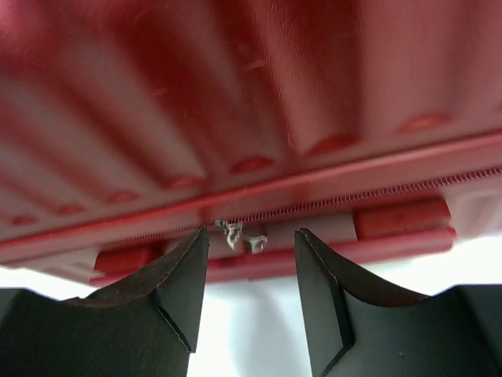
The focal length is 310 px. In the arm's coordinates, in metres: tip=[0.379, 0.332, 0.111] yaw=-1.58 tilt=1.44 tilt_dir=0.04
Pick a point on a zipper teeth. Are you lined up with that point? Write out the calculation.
Zipper teeth: at (376, 196)
Spot straight below the gripper: (272, 262)
Error right in the picture ≈ 0.059 m
Error up in the picture ≈ 0.008 m
Picture right, in the arm's axes = (cos(yaw), sin(yaw)) = (cos(-1.58), sin(-1.58)) = (-0.009, -1.000)
Picture up, in the arm's axes = (-sin(yaw), cos(yaw)) = (1.000, -0.009)
Move = error right * picture right + error up * picture up = 0.059 * (-0.009, -1.000) + 0.008 * (1.000, -0.009) = (0.007, -0.059) m
New position = tip + move = (0.379, 0.332) + (0.007, -0.059) = (0.386, 0.273) m
Length of the move = sqrt(0.007^2 + (-0.059)^2) = 0.059 m
Lined up (within 0.02 m)? 0.059 >= 0.02, so no
